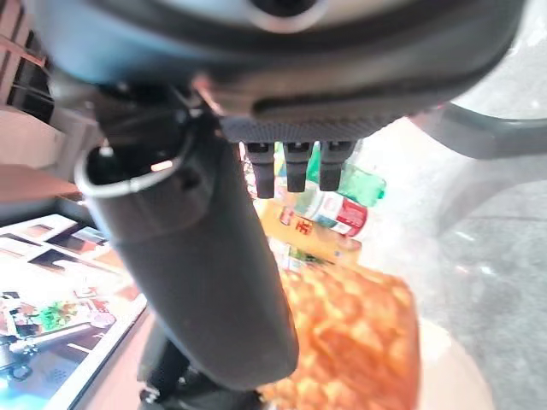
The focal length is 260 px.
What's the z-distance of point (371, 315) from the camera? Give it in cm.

Roughly 12 cm from the viewpoint.

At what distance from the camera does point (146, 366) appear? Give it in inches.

7 in.

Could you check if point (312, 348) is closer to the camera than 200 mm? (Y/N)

Y

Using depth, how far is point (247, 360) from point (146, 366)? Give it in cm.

approx 13 cm

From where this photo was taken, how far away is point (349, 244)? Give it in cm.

It's 41 cm away.

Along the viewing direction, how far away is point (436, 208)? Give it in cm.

67 cm or so.

